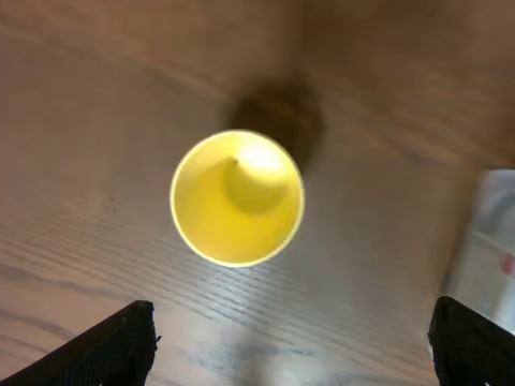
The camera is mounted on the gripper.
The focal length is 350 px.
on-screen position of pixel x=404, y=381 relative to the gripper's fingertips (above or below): Below
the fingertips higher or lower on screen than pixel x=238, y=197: Lower
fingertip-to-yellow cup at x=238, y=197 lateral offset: Left: 4 cm
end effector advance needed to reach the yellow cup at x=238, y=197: 18 cm
